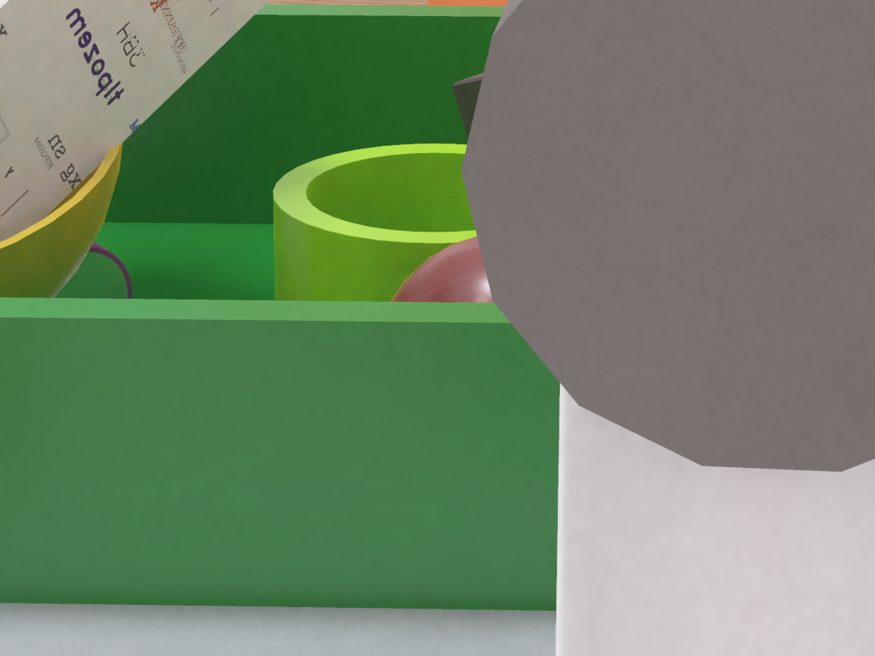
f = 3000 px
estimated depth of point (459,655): 0.712 metres
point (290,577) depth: 0.734 metres
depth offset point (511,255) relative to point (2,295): -0.367 metres
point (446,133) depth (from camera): 0.992 metres
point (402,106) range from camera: 0.989 metres
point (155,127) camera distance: 0.994 metres
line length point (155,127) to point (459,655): 0.332 metres
